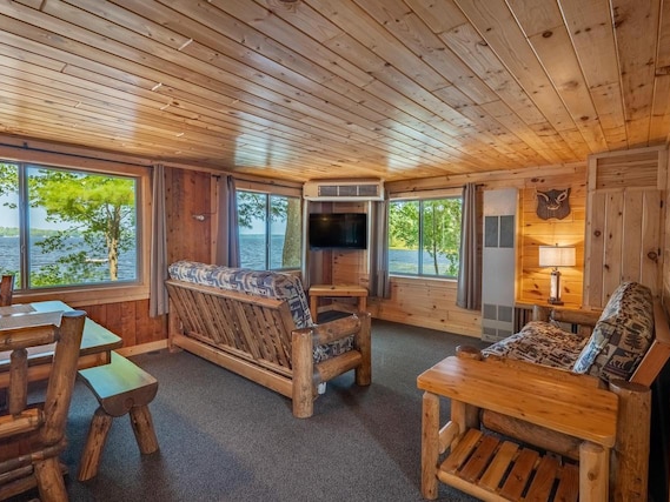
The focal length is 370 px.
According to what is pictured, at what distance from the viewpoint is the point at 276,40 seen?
1.63 m

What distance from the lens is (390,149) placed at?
12.3 feet

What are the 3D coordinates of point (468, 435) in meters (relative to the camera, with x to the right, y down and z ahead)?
(0.74, 1.03, 2.09)

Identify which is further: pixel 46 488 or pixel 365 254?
pixel 365 254

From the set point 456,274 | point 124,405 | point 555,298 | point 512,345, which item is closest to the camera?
point 124,405

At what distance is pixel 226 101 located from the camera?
2.39 metres

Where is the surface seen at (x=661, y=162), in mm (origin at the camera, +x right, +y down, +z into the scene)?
(2993, -811, 3469)

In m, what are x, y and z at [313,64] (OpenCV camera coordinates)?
(-0.11, -0.93, 1.86)

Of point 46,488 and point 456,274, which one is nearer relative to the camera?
point 46,488

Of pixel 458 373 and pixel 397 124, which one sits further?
pixel 397 124

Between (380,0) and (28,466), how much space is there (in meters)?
2.31

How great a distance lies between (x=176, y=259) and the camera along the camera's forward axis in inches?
173

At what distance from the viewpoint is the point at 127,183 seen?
13.5 ft

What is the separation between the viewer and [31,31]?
1.54m

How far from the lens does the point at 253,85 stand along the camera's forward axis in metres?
2.12

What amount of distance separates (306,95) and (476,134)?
1617 mm

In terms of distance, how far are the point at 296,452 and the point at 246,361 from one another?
1216mm

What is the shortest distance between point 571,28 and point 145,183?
405cm

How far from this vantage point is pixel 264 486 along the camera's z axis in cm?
200

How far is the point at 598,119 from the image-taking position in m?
2.74

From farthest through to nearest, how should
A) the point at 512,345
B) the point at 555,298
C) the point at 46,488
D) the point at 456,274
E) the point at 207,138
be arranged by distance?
the point at 456,274 → the point at 555,298 → the point at 207,138 → the point at 512,345 → the point at 46,488

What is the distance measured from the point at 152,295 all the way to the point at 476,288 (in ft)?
13.1

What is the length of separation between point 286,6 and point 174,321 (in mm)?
3776
